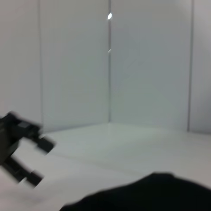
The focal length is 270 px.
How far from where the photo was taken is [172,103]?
113.6 centimetres

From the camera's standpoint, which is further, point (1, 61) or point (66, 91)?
point (66, 91)

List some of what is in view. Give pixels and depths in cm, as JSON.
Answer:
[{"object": "shirt", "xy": [157, 193], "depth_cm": 46.3}]

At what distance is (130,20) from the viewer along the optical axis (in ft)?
4.060

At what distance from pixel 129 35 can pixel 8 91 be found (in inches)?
24.09

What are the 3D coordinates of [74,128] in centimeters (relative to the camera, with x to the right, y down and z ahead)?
(-13.8, 10.1, 116.2)

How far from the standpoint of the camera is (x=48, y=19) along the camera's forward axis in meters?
1.048

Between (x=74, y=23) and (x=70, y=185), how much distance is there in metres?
0.816

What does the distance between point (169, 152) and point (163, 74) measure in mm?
480

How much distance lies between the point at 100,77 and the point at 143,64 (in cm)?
21.4

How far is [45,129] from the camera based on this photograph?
1.066 metres

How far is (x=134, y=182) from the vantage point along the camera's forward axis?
20.43 inches

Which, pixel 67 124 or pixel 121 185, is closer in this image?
pixel 121 185

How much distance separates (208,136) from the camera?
1.000 meters

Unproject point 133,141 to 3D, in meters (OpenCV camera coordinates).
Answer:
(0.096, 0.121, 0.915)

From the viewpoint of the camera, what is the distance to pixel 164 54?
114.4 cm

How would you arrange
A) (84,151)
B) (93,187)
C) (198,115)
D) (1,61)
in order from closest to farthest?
(93,187) < (84,151) < (1,61) < (198,115)

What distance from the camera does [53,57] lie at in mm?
1074
